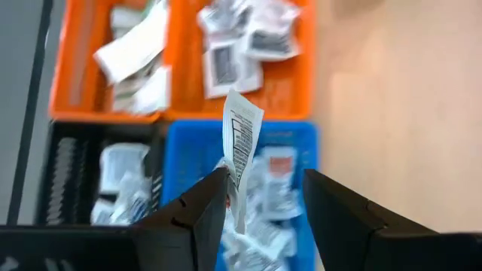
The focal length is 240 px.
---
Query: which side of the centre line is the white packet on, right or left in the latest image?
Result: left
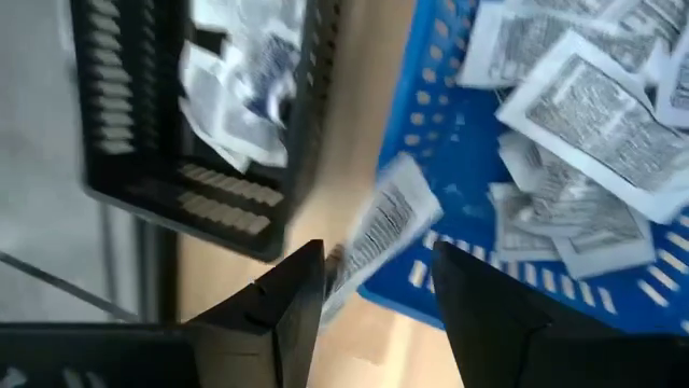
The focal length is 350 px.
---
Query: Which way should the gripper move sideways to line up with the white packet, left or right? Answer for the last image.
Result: right
